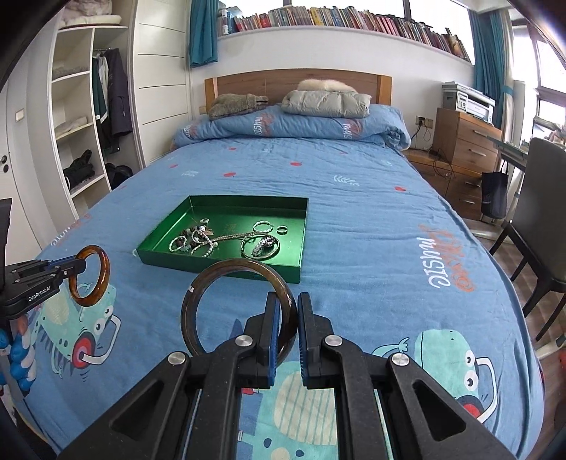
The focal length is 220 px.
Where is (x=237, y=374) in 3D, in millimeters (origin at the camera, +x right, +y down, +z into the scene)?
(-17, 43, 60)

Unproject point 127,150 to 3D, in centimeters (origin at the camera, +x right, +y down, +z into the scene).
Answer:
(-123.5, -70.2, 123.2)

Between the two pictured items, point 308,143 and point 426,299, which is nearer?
point 426,299

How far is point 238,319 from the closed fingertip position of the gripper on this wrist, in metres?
0.164

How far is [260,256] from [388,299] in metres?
0.216

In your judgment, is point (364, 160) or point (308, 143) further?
point (308, 143)

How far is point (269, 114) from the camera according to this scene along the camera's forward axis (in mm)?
1204

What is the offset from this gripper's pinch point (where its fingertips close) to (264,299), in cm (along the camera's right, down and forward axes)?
(-3.4, 4.3, 16.2)

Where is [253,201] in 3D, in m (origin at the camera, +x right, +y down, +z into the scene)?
(-0.078, -0.091, 0.486)

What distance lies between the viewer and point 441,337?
0.220 metres

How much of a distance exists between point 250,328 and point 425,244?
1.385 feet

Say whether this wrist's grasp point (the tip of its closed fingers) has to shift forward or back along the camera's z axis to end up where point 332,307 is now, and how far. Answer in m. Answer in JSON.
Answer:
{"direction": "forward", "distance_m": 0.151}

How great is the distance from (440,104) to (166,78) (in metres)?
2.319

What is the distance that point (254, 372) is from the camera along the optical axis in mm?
63

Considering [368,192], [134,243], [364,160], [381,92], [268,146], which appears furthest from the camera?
[381,92]

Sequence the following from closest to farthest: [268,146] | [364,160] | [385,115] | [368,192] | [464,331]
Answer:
[464,331] < [368,192] < [364,160] < [268,146] < [385,115]

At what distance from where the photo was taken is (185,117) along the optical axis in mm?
1630

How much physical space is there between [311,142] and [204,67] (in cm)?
138.0

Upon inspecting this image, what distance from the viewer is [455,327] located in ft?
0.747

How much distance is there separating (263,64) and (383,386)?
2005 millimetres

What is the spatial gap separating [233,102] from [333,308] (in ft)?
4.661

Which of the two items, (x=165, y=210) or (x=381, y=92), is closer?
(x=165, y=210)

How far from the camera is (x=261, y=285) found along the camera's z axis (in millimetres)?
311

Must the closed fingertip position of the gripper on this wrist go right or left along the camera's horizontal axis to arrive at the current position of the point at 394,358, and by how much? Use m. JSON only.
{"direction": "right", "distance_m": 0.036}

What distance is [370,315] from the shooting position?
0.267 metres

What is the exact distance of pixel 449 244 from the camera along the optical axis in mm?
385

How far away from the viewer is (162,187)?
0.654 metres
